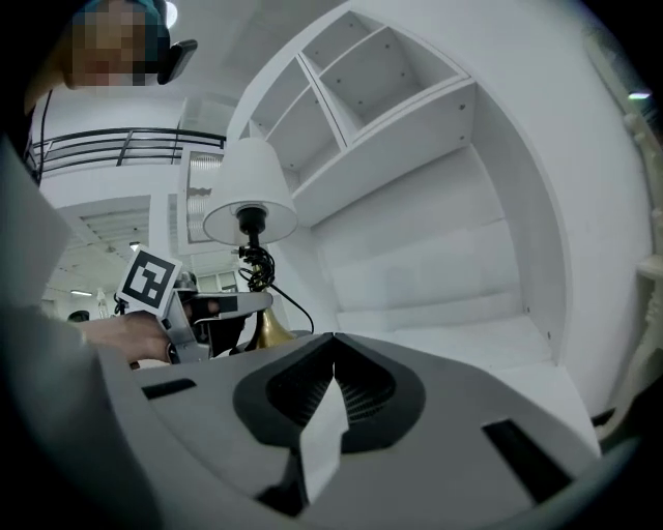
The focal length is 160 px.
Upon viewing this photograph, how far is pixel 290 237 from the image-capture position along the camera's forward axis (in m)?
0.640

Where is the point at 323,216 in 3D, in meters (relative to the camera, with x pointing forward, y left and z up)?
(0.664, 0.043, 0.191)

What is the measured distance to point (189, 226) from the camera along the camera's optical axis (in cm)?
57.1

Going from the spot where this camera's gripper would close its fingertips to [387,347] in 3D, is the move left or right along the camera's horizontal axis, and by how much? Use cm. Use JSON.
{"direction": "right", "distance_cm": 3.9}

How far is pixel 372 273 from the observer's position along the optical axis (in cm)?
59.5

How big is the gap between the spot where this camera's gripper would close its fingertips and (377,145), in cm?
37.3

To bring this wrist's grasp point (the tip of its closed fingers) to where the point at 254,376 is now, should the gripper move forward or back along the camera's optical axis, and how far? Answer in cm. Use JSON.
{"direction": "back", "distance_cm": 5.2}

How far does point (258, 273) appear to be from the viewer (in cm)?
22.6

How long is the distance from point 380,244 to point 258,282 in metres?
0.449

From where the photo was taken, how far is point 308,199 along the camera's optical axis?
0.470 metres

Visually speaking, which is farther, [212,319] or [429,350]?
[429,350]

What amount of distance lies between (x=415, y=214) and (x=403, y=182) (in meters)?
0.116

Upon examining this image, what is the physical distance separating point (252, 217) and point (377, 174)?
1.211ft

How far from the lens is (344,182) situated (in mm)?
427

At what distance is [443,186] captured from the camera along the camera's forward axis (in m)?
0.386

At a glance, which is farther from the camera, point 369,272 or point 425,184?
point 369,272

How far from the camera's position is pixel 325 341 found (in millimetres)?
96

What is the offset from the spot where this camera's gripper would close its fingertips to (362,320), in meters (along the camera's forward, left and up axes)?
(0.530, -0.128, -0.199)

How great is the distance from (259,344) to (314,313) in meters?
0.455

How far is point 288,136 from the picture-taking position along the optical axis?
52.1 centimetres

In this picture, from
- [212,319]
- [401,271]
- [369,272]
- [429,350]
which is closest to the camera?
[212,319]

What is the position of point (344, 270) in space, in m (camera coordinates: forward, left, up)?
(0.683, -0.047, -0.042)

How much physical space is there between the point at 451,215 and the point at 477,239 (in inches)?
3.99

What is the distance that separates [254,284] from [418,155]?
1.609 ft

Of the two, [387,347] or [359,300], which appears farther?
[359,300]

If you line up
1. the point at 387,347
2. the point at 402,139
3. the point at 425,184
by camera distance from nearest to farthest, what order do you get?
the point at 387,347 → the point at 402,139 → the point at 425,184

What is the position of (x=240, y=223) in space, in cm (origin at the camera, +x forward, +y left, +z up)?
(24.2, 15.8, 6.5)
